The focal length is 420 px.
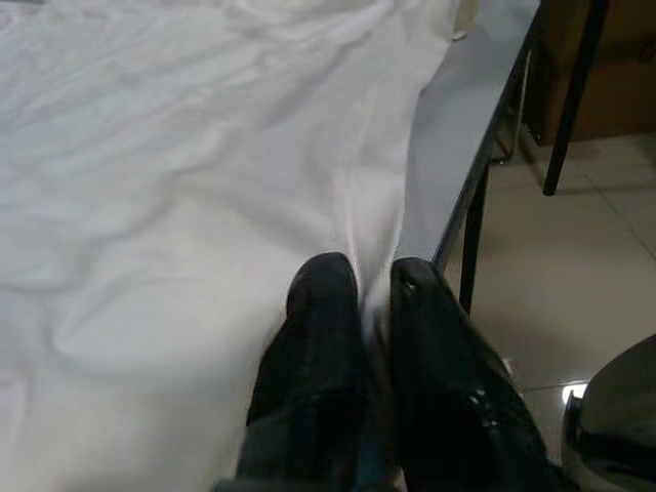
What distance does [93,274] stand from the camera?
14.4 centimetres

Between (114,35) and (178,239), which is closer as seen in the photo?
(178,239)

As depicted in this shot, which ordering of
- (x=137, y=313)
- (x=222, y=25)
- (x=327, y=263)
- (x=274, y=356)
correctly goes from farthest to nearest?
(x=222, y=25) > (x=137, y=313) > (x=327, y=263) > (x=274, y=356)

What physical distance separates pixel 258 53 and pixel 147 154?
3.80 inches

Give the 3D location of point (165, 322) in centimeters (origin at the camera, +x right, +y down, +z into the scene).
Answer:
(-4.9, 2.3, 12.4)

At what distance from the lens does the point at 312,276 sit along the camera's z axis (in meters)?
0.086

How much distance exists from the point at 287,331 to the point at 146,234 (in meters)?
0.101

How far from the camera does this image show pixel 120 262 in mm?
145

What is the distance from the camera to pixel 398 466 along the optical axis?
72 mm

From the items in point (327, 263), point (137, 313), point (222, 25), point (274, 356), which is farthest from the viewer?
point (222, 25)

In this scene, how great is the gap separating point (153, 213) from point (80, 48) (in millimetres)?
226

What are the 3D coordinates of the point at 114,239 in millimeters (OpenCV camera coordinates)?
(-80, -2, 152)

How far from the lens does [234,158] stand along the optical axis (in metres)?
0.176

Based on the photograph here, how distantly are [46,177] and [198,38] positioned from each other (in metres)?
0.140

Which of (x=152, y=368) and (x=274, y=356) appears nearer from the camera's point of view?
(x=274, y=356)

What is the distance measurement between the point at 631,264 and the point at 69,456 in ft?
3.601

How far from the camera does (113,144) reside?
7.90 inches

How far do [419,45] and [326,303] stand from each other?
0.180 meters

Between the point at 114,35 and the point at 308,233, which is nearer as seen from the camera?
the point at 308,233

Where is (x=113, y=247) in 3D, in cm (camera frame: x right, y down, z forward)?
(-7.9, 0.1, 15.0)

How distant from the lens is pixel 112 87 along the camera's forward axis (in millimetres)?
241

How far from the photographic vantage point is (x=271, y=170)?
163 mm

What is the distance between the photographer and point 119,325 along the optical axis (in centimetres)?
12.6
